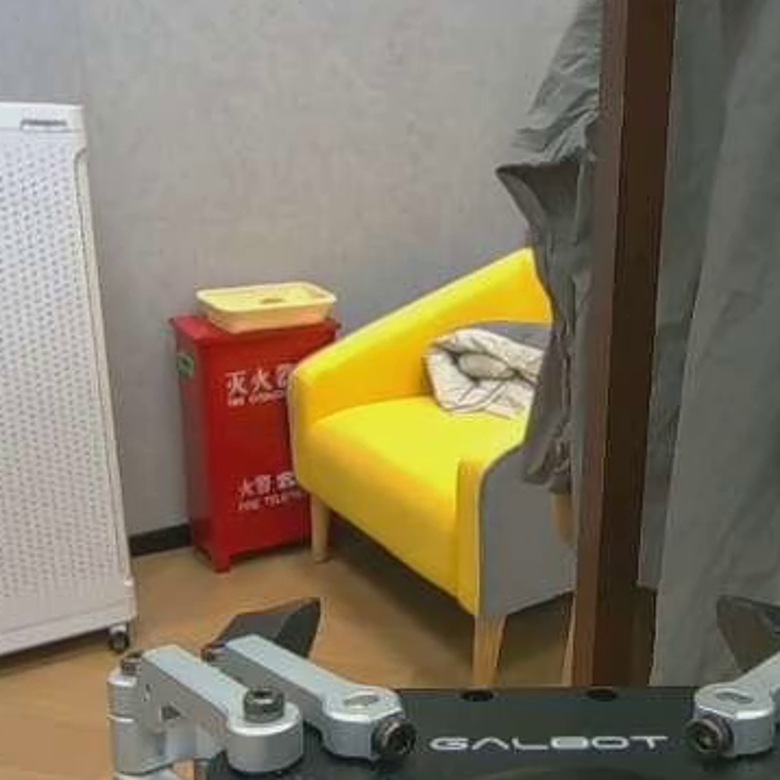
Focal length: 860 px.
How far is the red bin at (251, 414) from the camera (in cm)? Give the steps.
Physical span ≈ 52.5 cm
Opposite edges: (247, 551), (254, 331)
Span in the image = √((254 − 247)² + (551 − 331)²) = 220 px
Depth = focal length × physical span / span in the image = 860 × 52.5 / 220 = 205.2 cm
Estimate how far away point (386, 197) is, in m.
2.226
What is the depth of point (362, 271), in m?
2.239
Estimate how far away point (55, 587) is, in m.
1.607
